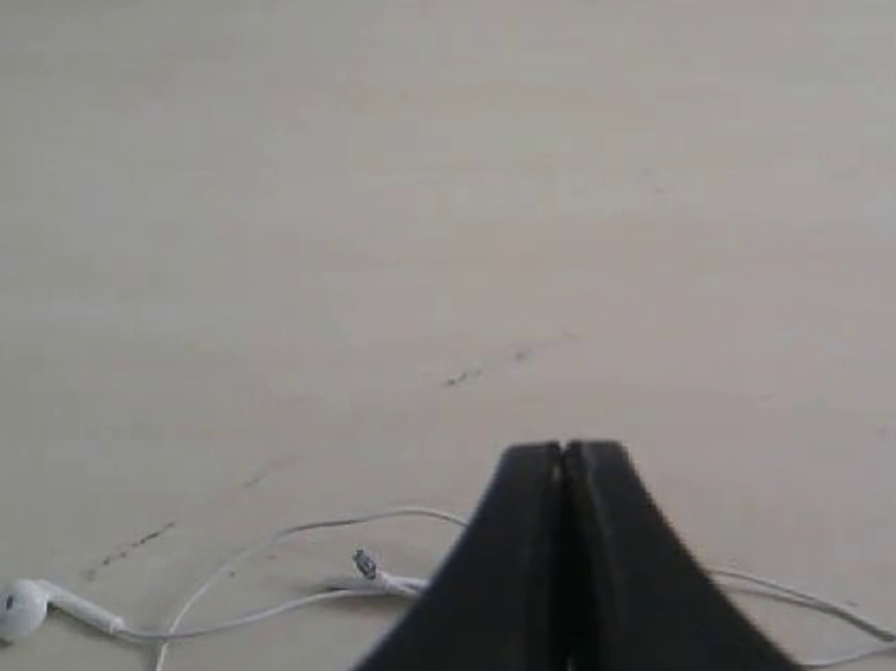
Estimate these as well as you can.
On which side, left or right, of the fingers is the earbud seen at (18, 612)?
left
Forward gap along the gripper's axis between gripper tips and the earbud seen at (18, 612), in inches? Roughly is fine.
5 inches
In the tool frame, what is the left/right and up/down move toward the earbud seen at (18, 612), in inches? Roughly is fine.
left by 6 inches, down by 5 inches
